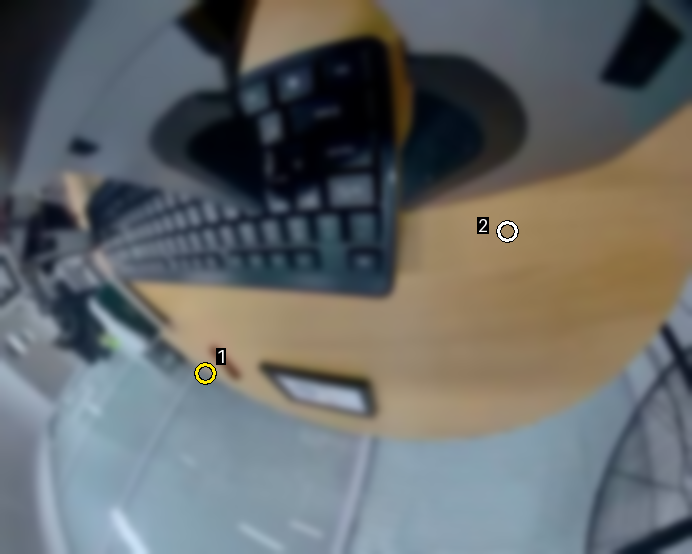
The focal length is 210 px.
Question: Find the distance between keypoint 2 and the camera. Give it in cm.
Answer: The camera sees keypoint 2 at a depth of 12.2 centimetres.

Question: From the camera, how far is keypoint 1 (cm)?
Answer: Keypoint 1 lies at roughly 99.5 centimetres from the camera.

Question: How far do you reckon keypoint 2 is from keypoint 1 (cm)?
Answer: The Euclidean distance from keypoint 2 to keypoint 1 measures 140.7 centimetres.

